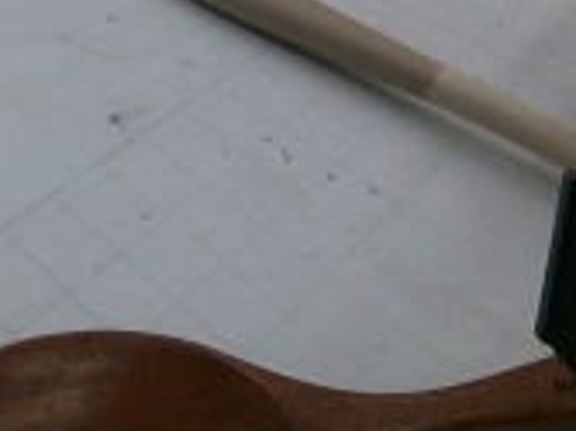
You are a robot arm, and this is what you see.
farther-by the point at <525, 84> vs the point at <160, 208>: 7.6 cm
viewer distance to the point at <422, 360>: 21.5 cm
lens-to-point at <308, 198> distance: 24.5 cm
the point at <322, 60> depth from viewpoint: 29.3 cm
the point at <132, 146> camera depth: 24.4 cm
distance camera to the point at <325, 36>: 28.0 cm
